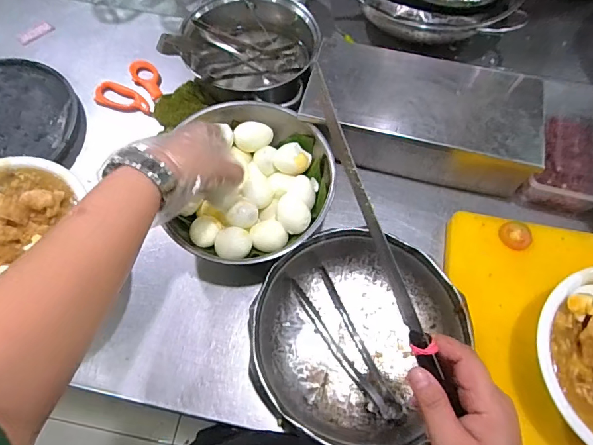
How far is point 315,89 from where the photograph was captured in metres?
0.546

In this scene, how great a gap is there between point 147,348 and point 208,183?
0.751 feet

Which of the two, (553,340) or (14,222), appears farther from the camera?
(14,222)

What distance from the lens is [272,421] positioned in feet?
1.520

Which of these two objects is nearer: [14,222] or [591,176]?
[14,222]

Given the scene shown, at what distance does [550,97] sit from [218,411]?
63.5 centimetres

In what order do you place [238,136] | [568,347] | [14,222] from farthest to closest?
[238,136] > [14,222] > [568,347]

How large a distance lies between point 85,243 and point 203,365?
9.32 inches

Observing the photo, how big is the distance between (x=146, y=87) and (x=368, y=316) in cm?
49.5

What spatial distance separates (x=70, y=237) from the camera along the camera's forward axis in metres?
0.311

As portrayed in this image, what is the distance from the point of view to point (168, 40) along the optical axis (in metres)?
0.555

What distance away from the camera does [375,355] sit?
0.488 m

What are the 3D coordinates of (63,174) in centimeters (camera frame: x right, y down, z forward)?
(-29.6, -6.1, 52.2)

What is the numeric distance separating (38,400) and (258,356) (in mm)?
202

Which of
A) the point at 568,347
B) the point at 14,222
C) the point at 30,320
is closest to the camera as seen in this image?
the point at 30,320

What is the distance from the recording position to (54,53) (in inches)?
27.17

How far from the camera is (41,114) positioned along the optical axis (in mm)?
628

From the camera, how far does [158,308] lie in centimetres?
51.6

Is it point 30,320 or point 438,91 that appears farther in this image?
point 438,91

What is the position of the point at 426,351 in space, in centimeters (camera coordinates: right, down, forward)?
(9.4, 9.4, 30.0)

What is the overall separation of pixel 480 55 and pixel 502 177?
389mm

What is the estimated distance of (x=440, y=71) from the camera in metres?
0.582

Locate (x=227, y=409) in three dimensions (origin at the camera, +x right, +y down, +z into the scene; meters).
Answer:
(-0.078, 0.210, 0.462)
